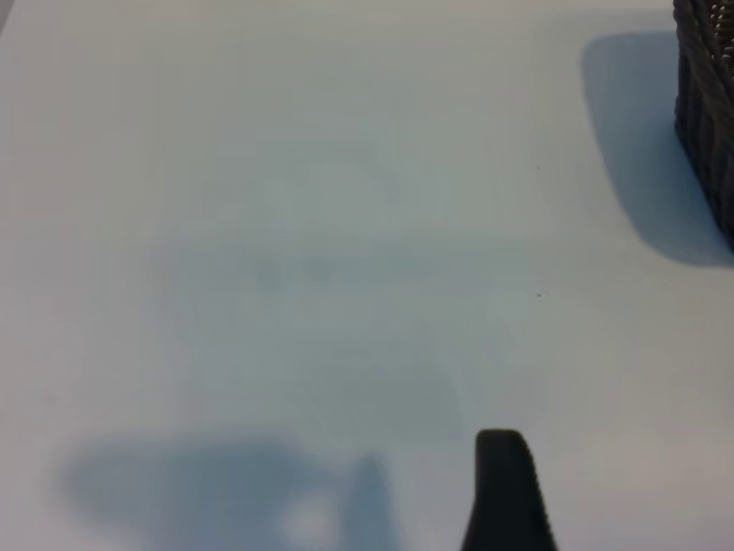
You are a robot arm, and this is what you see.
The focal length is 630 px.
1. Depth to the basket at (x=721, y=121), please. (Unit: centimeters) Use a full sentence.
The distance from the camera to the basket at (x=721, y=121) is 34 centimeters.
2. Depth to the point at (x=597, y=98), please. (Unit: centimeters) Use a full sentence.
The distance from the camera to the point at (x=597, y=98) is 51 centimeters.
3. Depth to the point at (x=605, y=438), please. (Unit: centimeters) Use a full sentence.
The distance from the camera to the point at (x=605, y=438) is 34 centimeters.
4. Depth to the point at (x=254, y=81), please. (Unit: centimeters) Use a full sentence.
The distance from the camera to the point at (x=254, y=81) is 52 centimeters.
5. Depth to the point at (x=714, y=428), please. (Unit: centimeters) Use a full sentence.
The distance from the camera to the point at (x=714, y=428) is 34 centimeters.
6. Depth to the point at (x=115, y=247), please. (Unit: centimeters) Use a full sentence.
The distance from the camera to the point at (x=115, y=247) is 42 centimeters.
